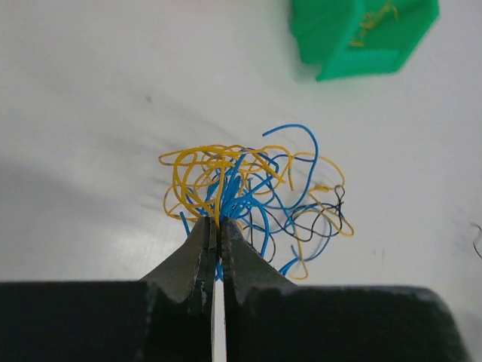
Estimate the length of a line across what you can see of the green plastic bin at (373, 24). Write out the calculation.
Actual size ~ 12.5 cm
Opposite edges: (297, 40), (419, 40)
Size in pixels = 419 - 297 = 122 px
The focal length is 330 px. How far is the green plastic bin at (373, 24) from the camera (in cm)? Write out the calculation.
Depth = focal length * actual size / size in pixels = 330 * 12.5 / 122 = 33.8 cm
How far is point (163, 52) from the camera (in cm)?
25.5
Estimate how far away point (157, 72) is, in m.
0.252
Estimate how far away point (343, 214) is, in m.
0.349
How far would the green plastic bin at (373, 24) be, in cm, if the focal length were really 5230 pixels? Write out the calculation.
Depth = focal length * actual size / size in pixels = 5230 * 12.5 / 122 = 535.9 cm
